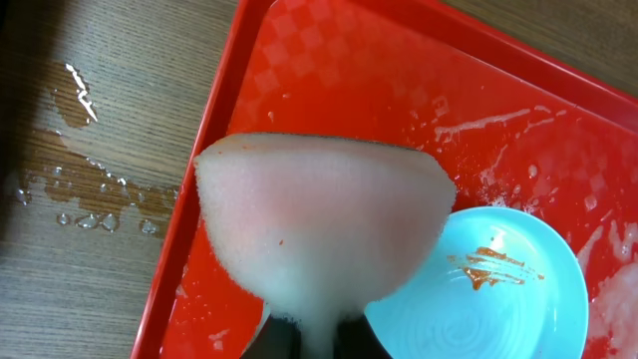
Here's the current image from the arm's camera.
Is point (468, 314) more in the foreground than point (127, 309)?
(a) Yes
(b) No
b
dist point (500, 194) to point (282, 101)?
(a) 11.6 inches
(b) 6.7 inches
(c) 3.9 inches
b
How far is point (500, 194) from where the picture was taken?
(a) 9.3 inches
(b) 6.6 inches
a
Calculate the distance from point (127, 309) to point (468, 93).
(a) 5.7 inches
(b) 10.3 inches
b
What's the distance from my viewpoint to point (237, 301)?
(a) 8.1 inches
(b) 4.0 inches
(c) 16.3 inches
a
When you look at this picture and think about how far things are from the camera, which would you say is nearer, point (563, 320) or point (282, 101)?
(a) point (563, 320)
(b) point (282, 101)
b
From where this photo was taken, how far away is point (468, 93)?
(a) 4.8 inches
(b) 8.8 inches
b
